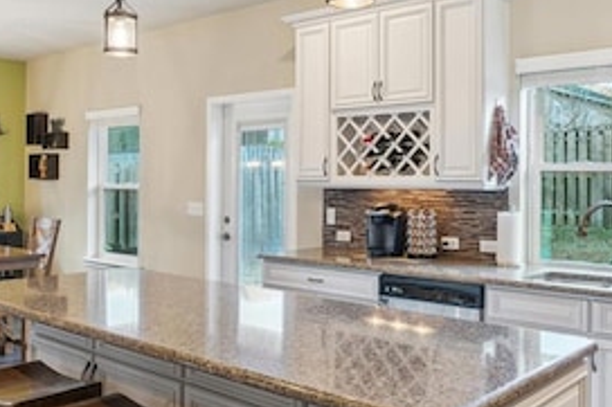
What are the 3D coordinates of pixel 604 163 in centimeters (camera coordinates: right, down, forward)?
(159, -22, 375)

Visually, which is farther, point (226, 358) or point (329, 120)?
point (329, 120)

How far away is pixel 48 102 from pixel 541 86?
209 inches

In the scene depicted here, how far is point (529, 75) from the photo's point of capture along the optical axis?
3897 mm

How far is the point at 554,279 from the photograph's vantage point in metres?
3.39

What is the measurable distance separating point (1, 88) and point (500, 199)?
18.7 ft

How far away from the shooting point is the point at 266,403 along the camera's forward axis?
2.03 meters

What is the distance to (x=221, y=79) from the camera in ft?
18.2

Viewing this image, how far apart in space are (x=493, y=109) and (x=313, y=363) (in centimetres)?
248

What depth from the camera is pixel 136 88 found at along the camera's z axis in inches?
249

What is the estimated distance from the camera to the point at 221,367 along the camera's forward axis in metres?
1.74

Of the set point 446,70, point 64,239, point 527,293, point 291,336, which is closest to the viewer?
point 291,336

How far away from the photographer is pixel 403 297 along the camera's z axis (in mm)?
3673

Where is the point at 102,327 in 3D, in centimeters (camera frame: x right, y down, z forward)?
(-62, 38, 211)

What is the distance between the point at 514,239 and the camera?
152 inches

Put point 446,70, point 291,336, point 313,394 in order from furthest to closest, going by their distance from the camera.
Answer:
point 446,70, point 291,336, point 313,394

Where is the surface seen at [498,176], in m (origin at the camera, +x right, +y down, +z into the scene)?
(1.05, -0.15, 3.81)

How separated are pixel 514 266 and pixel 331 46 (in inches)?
68.0

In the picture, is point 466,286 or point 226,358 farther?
point 466,286

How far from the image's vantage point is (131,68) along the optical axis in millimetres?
6366

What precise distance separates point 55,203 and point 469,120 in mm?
4990

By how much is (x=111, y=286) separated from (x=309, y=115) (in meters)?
2.01

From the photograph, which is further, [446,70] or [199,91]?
[199,91]
